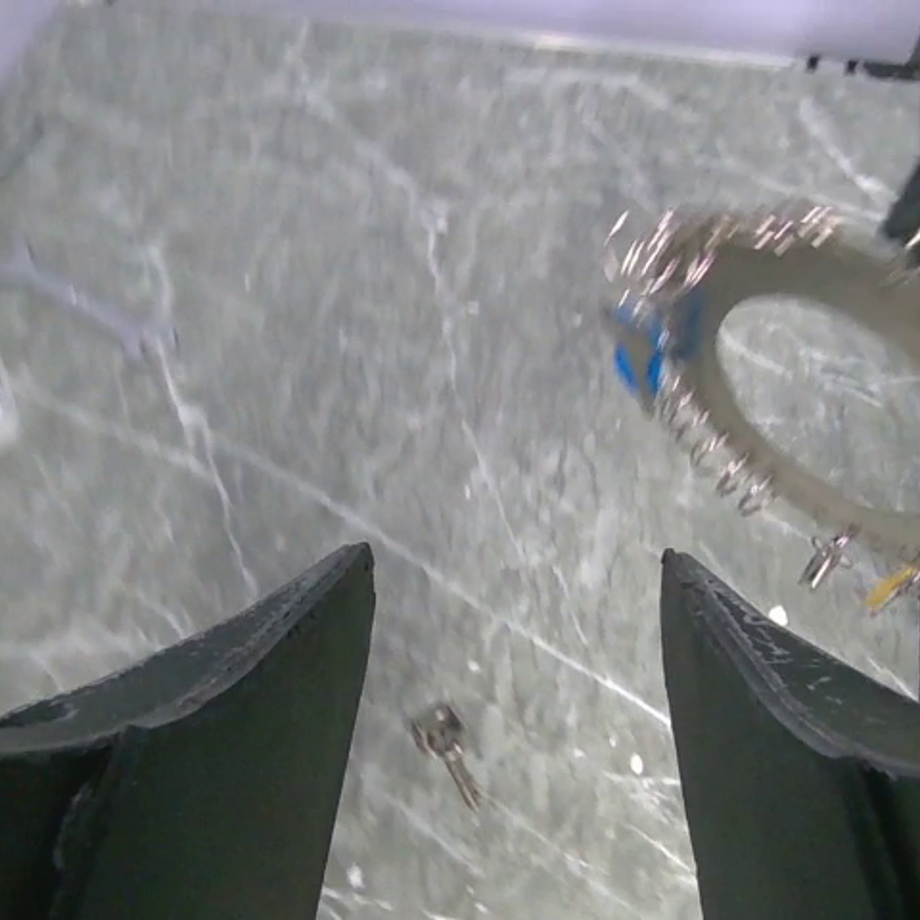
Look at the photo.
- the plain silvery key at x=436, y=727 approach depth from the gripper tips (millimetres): 78
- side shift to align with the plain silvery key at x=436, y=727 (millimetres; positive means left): +52
